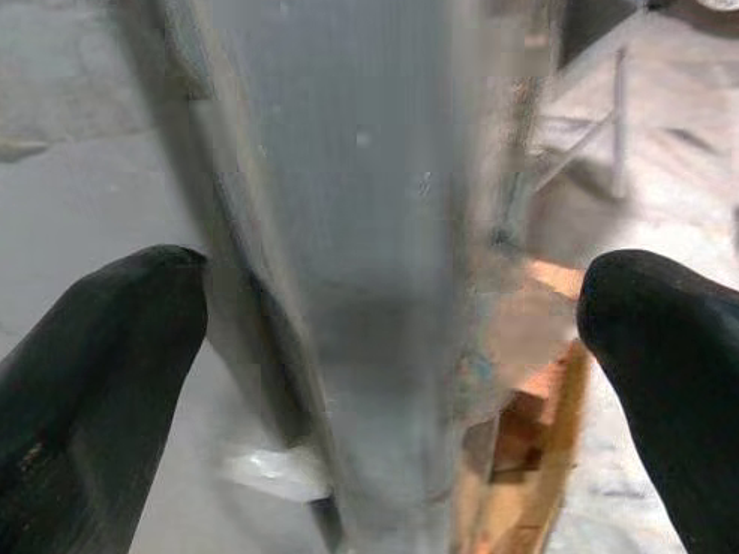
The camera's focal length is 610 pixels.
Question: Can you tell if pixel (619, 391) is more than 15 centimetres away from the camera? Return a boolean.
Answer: False

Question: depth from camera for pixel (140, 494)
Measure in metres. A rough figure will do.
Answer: 0.08 metres

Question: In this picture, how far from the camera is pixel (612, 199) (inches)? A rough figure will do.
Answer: 39 inches

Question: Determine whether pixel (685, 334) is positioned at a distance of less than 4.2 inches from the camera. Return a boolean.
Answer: True

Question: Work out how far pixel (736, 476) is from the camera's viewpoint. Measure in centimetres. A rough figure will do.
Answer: 7 centimetres

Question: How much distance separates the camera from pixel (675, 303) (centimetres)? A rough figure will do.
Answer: 8 centimetres

